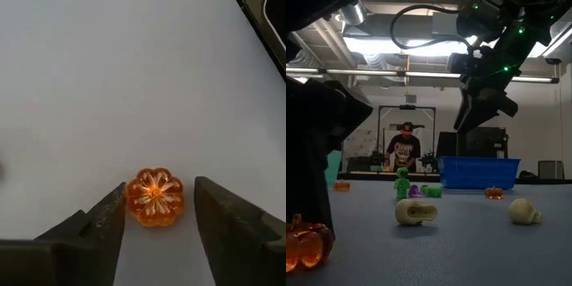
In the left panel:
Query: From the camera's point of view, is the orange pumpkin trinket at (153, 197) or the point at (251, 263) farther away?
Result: The orange pumpkin trinket at (153, 197)
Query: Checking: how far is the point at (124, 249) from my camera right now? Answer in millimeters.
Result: ~101 mm
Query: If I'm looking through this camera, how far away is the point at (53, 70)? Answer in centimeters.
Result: ~12.9 cm
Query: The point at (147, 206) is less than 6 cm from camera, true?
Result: No
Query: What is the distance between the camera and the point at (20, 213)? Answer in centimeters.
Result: ~10.3 cm
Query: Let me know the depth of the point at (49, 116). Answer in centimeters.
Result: ~12.0 cm
